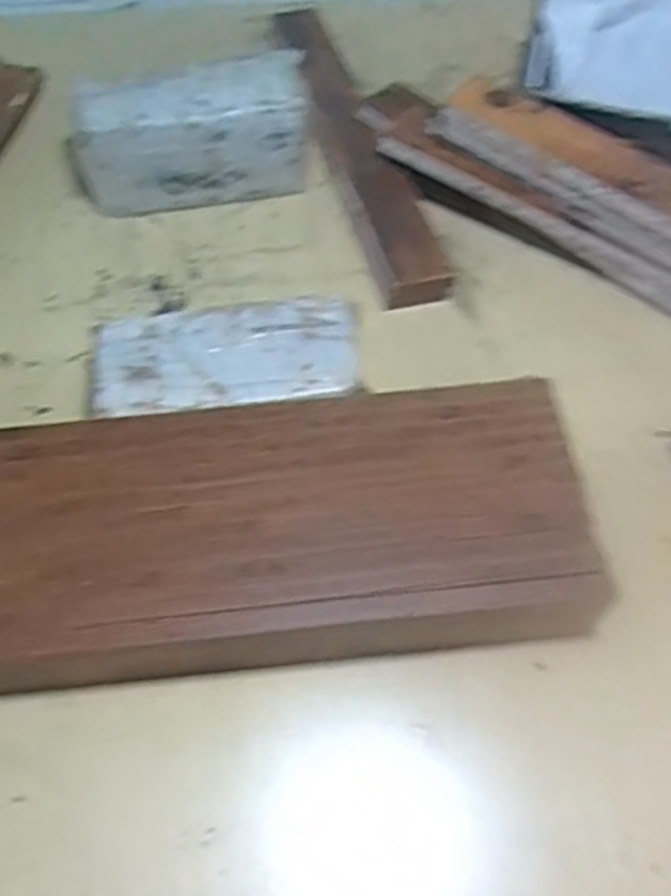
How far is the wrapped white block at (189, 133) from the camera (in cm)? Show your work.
Endpoints: (73, 155), (308, 115)
Physical span ≈ 23.2 cm
Span in pixels = √((308 - 73)² + (155 - 115)²) = 238 px
Focal length ≈ 810 px
Distance from the camera = focal length · physical span / span in pixels = 810 · 23.2 / 238 = 79.0 cm
